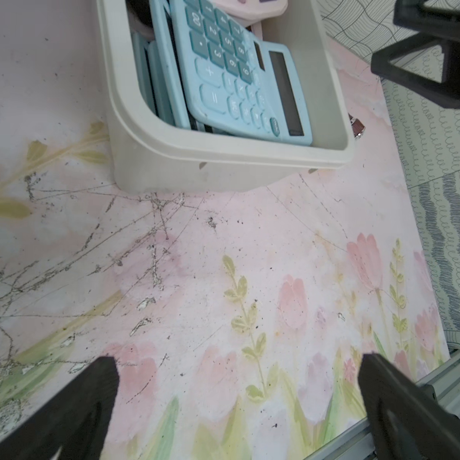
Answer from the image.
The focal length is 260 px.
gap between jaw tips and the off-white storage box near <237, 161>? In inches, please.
4.6
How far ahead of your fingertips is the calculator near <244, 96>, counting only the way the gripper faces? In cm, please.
18.0
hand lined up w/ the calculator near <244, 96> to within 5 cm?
No
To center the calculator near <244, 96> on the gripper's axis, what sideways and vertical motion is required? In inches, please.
0.2 to the right / 3.1 up
